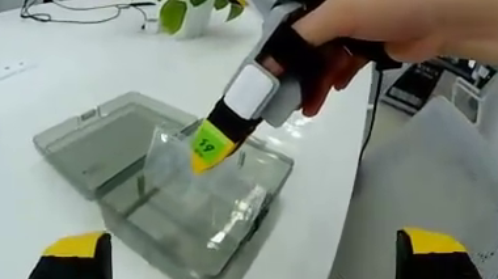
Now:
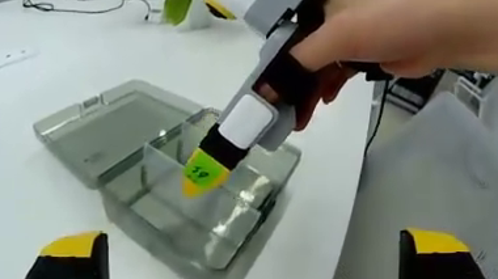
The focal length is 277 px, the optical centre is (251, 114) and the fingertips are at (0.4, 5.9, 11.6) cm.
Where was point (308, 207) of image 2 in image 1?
[301, 214]
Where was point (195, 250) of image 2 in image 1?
[191, 258]
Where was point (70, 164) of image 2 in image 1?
[68, 176]
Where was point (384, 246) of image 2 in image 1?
[379, 254]
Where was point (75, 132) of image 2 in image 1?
[73, 145]
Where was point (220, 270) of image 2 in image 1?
[215, 277]
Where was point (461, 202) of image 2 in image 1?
[456, 206]
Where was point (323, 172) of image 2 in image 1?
[316, 178]
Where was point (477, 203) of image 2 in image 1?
[472, 207]
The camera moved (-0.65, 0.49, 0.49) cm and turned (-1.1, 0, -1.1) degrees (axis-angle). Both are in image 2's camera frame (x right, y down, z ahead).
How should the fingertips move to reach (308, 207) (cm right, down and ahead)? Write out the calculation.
In image 1: (301, 214)
Lens distortion: small
Without the rotation = (301, 214) rotated by (1.1, 0, 1.1) degrees = (299, 209)
Parallax in x = 299 - 308 = -9 px, too small to triangulate
Depth by eye ~ 27.1 cm
Right of the camera ~ 5.9 cm
Down from the camera ~ 9.7 cm
From the fingertips = (right, down, depth) - fingertips = (5.9, 9.7, 27.1) - (0.4, 5.9, 11.6) = (5.5, 3.8, 15.5) cm
Between the fingers? no
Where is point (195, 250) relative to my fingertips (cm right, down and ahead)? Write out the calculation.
In image 1: (191, 258)
Lens distortion: too large to triangulate
Depth by eye ~ 19.7 cm
Right of the camera ~ -4.4 cm
Down from the camera ~ 10.8 cm
From the fingertips = (right, down, depth) - fingertips = (-4.4, 10.8, 19.7) - (0.4, 5.9, 11.6) = (-4.8, 4.9, 8.1) cm
Between the fingers? no
